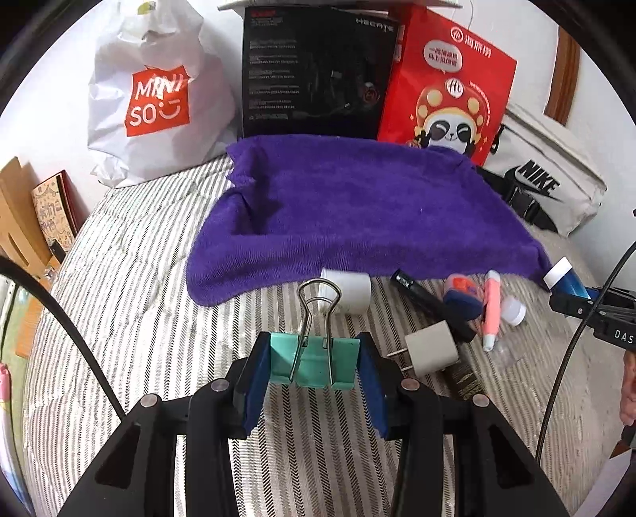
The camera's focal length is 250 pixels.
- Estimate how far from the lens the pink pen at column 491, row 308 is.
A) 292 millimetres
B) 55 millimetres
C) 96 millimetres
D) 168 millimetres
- D
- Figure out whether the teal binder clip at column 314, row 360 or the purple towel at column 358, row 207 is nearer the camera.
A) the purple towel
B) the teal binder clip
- B
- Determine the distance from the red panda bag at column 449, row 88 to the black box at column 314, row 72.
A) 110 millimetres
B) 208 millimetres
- B
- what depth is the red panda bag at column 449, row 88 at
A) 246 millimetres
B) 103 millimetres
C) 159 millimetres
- A
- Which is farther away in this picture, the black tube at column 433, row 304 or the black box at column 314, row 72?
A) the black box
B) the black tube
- A
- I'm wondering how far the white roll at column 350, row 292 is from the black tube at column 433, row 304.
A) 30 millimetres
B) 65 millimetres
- B
